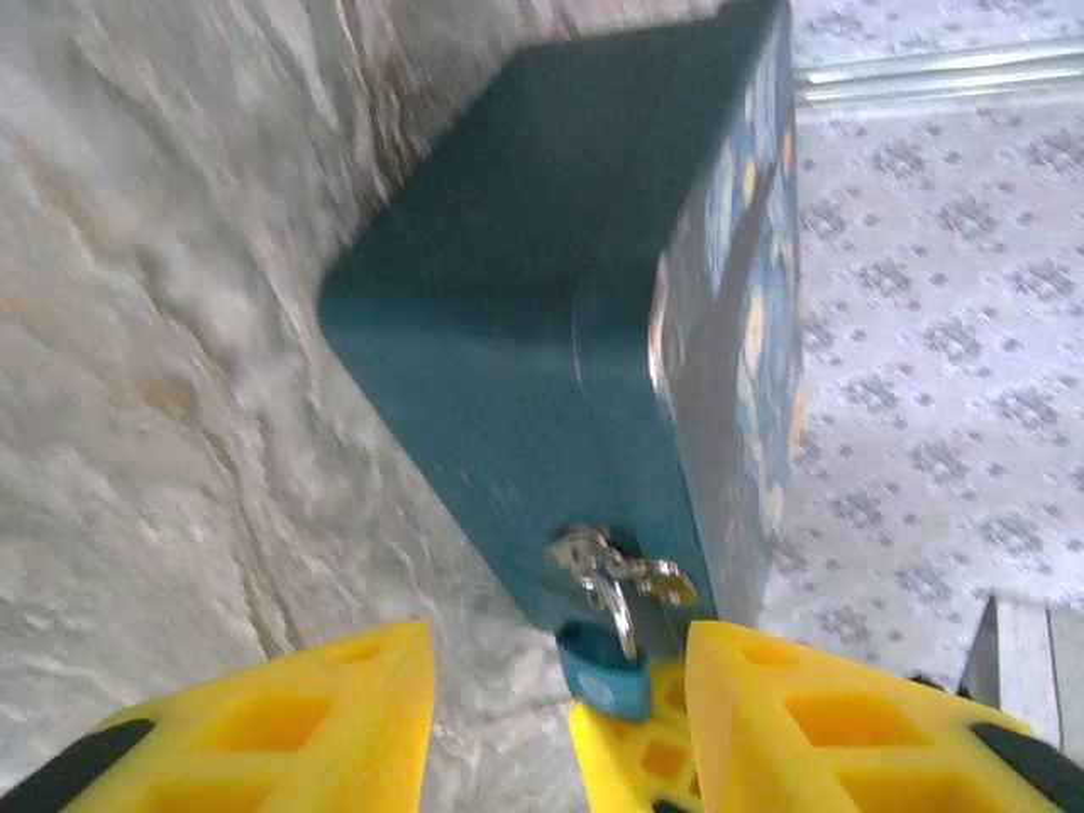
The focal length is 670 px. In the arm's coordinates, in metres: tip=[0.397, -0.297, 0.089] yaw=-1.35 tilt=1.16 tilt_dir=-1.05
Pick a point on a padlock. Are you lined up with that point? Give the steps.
Padlock: pixel (605, 673)
Spot straight below the gripper: (214, 569)
Error right in the image ≈ 0.068 m
Error up in the image ≈ -0.045 m
Image right, in the arm's axes = (cos(yaw), sin(yaw)) = (cos(-1.35), sin(-1.35)) = (0.219, -0.976)
Image up, in the arm's axes = (-sin(yaw), cos(yaw)) = (0.976, 0.219)
Move = error right * image right + error up * image up = 0.068 * (0.219, -0.976) + (-0.045) * (0.976, 0.219) = (-0.029, -0.076) m
New position = tip + move = (0.397, -0.297) + (-0.029, -0.076) = (0.368, -0.373) m
Length of the move = sqrt((-0.029)^2 + (-0.076)^2) = 0.081 m
Lined up (within 0.02 m)? 0.081 >= 0.02, so no
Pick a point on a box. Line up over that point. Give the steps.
Box: pixel (508, 305)
Spot straight below the gripper: (214, 569)
Error right in the image ≈ 0.022 m
Error up in the image ≈ 0.048 m
Image right, in the arm's axes = (cos(yaw), sin(yaw)) = (cos(-1.35), sin(-1.35)) = (0.219, -0.976)
Image up, in the arm's axes = (-sin(yaw), cos(yaw)) = (0.976, 0.219)
Move = error right * image right + error up * image up = 0.022 * (0.219, -0.976) + 0.048 * (0.976, 0.219) = (0.052, -0.011) m
New position = tip + move = (0.397, -0.297) + (0.052, -0.011) = (0.449, -0.308) m
Length of the move = sqrt(0.052^2 + (-0.011)^2) = 0.053 m
Lined up before the move (within 0.02 m)? 0.053 >= 0.02, so no
